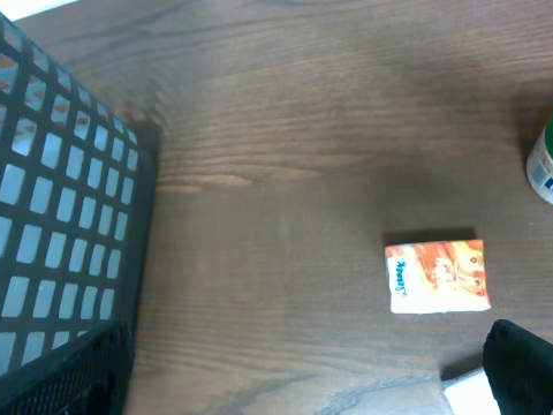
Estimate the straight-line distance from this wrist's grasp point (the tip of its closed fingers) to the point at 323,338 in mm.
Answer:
240

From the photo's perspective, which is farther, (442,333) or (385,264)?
(385,264)

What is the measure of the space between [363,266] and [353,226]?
0.038 metres

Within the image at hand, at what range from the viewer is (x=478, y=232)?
0.297m

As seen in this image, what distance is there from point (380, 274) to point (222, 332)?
15.6cm

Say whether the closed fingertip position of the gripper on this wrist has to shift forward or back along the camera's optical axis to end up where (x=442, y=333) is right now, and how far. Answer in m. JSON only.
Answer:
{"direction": "forward", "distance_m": 0.191}

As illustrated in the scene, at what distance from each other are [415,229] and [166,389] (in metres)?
0.273

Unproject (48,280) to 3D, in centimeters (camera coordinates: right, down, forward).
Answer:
(-16.6, 5.4, 28.6)

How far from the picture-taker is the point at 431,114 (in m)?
0.341

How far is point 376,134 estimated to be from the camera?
35.6cm

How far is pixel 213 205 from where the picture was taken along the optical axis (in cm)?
39.9

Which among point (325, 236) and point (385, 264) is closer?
point (385, 264)

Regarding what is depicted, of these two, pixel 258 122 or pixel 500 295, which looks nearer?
pixel 500 295

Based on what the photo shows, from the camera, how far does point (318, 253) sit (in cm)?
34.2

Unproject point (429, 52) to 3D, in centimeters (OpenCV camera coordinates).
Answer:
(15.3, -15.5, 36.2)

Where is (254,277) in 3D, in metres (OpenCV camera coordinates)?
(-0.021, 0.066, 0.358)

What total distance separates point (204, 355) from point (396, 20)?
390mm

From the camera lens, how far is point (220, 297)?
365 millimetres

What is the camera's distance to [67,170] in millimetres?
306

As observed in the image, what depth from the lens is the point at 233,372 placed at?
33.9cm

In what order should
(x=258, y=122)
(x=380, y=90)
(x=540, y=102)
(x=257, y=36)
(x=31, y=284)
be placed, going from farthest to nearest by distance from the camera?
(x=257, y=36), (x=258, y=122), (x=380, y=90), (x=540, y=102), (x=31, y=284)

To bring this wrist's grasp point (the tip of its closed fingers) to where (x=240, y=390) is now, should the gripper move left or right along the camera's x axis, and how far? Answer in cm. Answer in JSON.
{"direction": "left", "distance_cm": 3.8}

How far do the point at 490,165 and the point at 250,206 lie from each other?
0.740 feet

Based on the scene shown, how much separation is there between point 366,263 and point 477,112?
17.1 cm

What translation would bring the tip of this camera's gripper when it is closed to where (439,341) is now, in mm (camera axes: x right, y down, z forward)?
(122, 72, 190)

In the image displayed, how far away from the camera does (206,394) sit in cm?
34.2

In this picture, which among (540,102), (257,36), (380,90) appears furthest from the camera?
(257,36)
